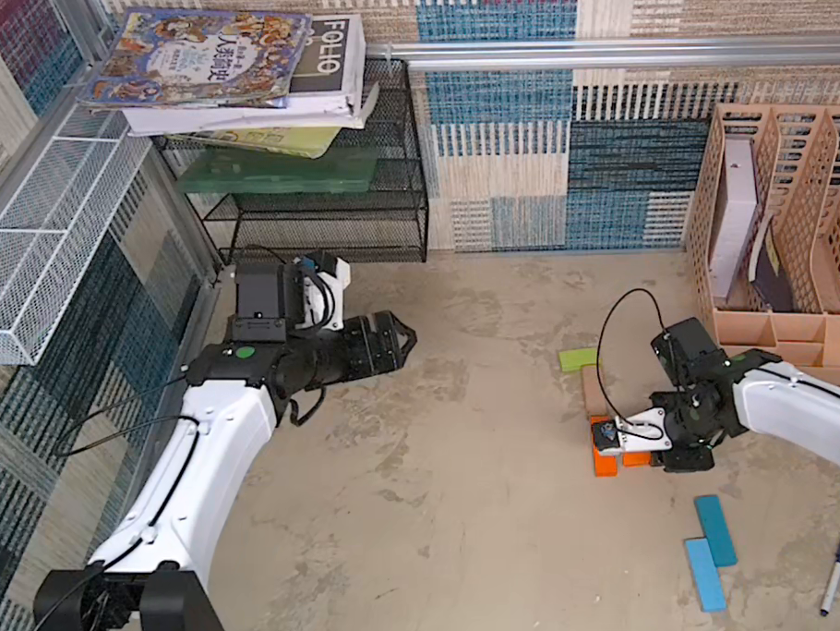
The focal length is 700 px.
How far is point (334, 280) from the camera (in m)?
0.777
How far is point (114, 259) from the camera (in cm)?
99.5
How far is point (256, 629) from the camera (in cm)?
84.2
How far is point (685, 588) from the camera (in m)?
0.869
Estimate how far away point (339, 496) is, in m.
0.955
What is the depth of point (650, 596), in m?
0.863
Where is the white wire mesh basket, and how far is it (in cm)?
(4, 309), 71.1 cm
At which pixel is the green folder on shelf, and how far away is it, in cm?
(234, 169), 99.5 cm
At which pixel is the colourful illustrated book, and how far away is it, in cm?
(151, 55), 83.4 cm
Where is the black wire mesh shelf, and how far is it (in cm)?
(353, 189), 96.1 cm
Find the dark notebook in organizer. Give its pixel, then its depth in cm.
(776, 294), 111.8 cm
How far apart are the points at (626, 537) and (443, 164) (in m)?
0.632
